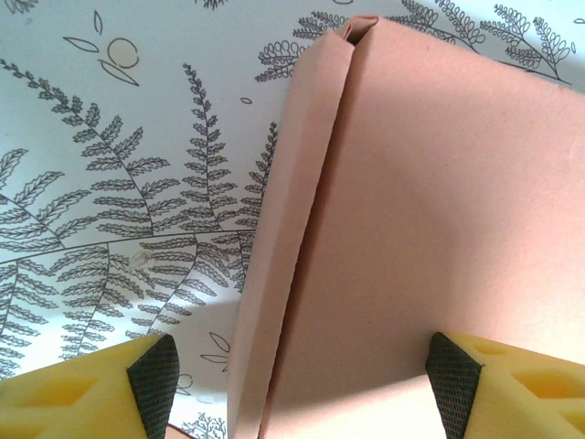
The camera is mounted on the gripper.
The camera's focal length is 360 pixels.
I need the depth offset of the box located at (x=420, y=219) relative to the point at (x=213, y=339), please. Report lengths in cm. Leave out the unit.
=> -3.8
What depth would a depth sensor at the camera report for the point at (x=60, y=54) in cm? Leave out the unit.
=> 8.9
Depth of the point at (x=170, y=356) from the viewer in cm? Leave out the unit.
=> 9.1
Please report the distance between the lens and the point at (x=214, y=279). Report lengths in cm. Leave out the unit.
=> 11.6
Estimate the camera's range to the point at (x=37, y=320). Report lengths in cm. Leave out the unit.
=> 10.6
